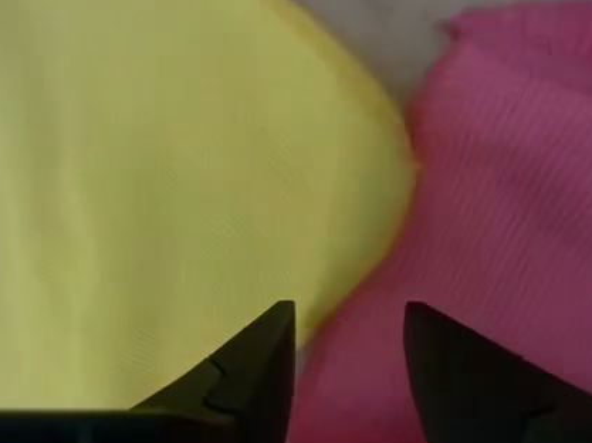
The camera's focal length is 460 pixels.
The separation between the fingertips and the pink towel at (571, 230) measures 5.3cm.
